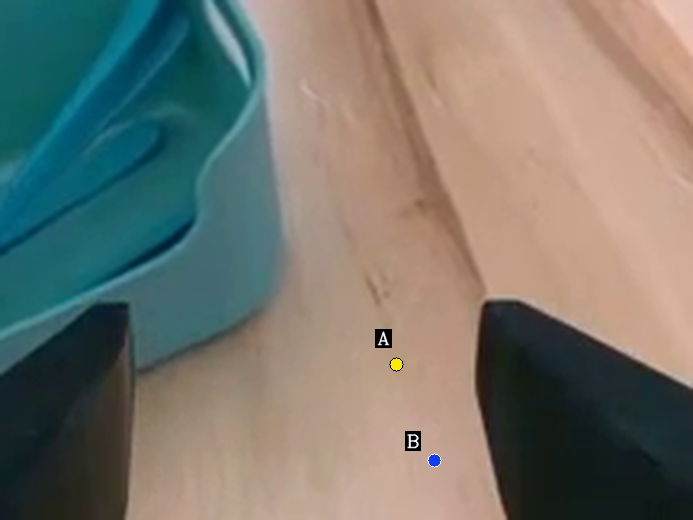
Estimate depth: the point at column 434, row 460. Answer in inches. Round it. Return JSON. {"value_in": 11}
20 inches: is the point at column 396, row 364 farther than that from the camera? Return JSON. {"value": false}
